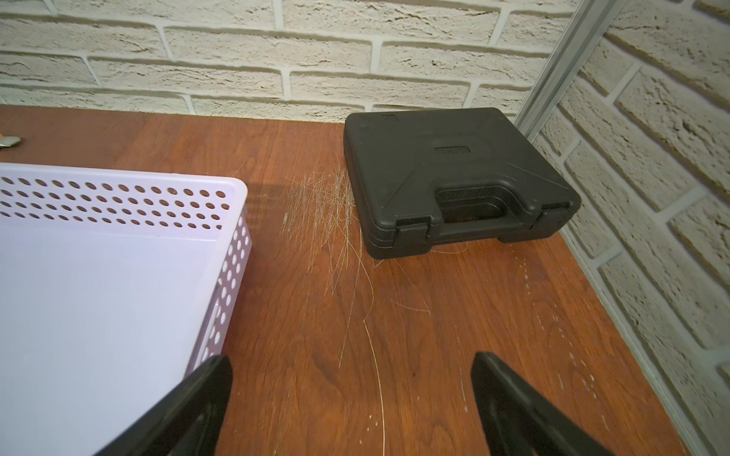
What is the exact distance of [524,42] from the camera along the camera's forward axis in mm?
389

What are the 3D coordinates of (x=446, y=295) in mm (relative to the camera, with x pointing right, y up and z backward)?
(95, -67, -261)

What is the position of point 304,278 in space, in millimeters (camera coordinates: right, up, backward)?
(-50, -51, -261)

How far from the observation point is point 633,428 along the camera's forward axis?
20.8 centimetres

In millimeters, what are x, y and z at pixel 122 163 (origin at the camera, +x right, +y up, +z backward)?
(-321, 80, -357)

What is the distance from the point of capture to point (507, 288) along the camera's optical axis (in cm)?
27.0

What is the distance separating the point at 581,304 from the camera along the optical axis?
10.59 inches

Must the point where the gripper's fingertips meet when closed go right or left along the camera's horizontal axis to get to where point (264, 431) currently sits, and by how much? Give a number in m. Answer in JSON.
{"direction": "left", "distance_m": 0.066}

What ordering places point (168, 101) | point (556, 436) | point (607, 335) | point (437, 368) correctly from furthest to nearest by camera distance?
point (168, 101) → point (607, 335) → point (437, 368) → point (556, 436)

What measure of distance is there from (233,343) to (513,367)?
0.246 meters

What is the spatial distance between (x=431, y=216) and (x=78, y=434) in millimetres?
310

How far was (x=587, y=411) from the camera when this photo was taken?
21.1 cm

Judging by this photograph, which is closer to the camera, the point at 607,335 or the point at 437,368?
the point at 437,368

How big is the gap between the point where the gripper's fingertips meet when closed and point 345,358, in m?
0.139

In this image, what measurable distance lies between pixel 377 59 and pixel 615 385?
0.454 meters

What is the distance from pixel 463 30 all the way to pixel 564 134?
0.221 m

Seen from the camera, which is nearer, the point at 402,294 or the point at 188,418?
the point at 188,418

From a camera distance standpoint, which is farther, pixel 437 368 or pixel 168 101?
pixel 168 101

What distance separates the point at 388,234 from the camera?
0.789 feet

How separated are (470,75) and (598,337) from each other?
0.377 m

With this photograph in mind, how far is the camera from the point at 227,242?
7.31 inches

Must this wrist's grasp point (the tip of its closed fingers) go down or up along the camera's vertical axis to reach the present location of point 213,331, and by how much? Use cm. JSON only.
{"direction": "down", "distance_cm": 2.2}

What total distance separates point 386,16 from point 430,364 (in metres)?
0.410

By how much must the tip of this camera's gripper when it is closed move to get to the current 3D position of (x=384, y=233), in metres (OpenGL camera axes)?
(0.029, 0.043, -0.144)

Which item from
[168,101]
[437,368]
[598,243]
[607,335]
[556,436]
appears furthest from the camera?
[168,101]

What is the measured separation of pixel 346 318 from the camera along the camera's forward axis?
24.1 cm

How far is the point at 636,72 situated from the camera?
30.8 cm
